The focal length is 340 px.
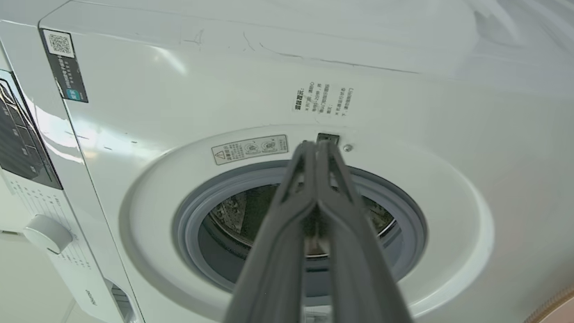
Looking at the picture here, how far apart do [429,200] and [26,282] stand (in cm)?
136.8

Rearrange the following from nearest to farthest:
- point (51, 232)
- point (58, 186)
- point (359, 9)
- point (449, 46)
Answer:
point (449, 46) < point (359, 9) < point (58, 186) < point (51, 232)

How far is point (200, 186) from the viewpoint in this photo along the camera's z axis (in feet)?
1.35

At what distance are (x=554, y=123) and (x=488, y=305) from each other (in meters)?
0.38

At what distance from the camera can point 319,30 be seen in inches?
12.31

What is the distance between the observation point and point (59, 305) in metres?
1.16

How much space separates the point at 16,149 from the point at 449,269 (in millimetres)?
581

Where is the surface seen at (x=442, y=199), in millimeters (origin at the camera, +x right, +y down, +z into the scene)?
(189, 46, 409)

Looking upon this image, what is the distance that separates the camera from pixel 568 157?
32.6 centimetres

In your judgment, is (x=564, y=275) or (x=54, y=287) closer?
(x=564, y=275)

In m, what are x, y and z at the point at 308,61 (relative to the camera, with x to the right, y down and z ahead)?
(0.017, -0.081, 0.272)

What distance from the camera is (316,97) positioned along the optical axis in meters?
0.29

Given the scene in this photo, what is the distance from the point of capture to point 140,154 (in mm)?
356

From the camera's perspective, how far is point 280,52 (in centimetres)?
27.2

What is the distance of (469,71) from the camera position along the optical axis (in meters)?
0.29

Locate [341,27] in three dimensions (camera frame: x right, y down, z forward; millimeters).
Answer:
(53, -132, 325)

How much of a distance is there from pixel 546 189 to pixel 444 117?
0.561ft

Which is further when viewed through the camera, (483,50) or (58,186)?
(58,186)

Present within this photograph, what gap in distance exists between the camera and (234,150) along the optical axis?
1.215 ft

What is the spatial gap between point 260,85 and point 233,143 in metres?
0.09

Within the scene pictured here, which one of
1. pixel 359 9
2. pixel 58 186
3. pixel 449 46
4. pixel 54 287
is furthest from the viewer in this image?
pixel 54 287

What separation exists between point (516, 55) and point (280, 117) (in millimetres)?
256

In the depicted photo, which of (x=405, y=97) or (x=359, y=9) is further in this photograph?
(x=359, y=9)
